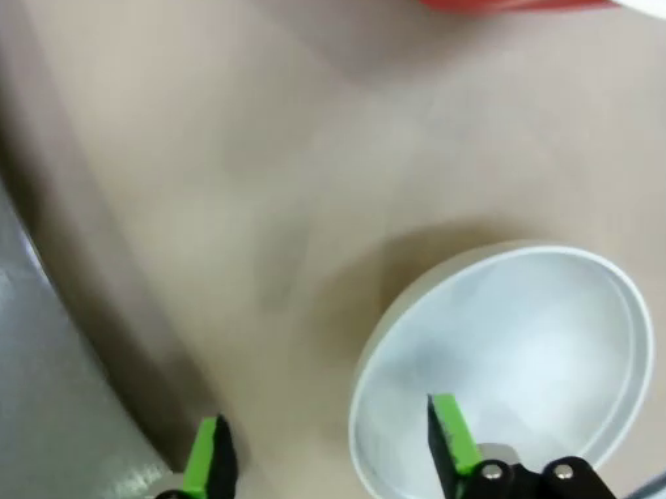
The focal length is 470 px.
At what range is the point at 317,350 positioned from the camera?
18.5 centimetres

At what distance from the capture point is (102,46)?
138 mm

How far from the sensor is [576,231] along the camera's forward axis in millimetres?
195

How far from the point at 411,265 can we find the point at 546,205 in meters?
0.065

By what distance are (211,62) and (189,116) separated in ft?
0.067

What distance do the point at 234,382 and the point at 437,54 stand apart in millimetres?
149

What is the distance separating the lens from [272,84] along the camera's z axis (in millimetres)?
154

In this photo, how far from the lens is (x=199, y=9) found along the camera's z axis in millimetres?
141

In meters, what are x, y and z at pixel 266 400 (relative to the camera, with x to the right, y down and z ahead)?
(-0.027, 0.062, 0.188)

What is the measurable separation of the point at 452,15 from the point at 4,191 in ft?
0.570

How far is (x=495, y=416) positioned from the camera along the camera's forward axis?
16.9 centimetres

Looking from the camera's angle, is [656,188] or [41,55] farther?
[656,188]

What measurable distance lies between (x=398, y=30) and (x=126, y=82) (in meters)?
0.097

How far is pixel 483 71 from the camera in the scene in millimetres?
167

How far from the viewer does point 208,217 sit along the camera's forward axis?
16.2 cm

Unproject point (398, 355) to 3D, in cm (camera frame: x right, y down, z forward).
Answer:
(2.2, 3.5, 15.5)

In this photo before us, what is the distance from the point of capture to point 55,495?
6.92 inches

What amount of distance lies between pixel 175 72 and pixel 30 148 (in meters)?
0.060

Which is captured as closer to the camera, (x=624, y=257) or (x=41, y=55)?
(x=41, y=55)

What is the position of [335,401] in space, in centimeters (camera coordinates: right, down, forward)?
(0.2, 6.4, 19.4)
